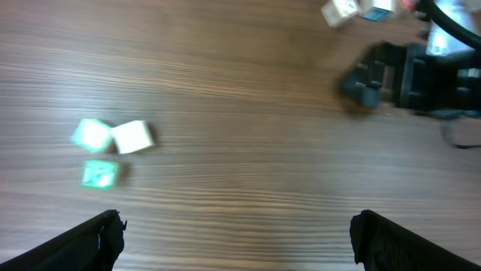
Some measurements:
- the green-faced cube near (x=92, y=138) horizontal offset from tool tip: 6in left.
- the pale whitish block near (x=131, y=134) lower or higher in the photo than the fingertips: Higher.
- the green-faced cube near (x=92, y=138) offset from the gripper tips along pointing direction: 6in.
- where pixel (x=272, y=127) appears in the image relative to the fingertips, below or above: Above.
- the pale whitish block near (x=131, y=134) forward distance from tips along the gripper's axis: 7in.
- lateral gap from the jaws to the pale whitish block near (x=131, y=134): 5in left.
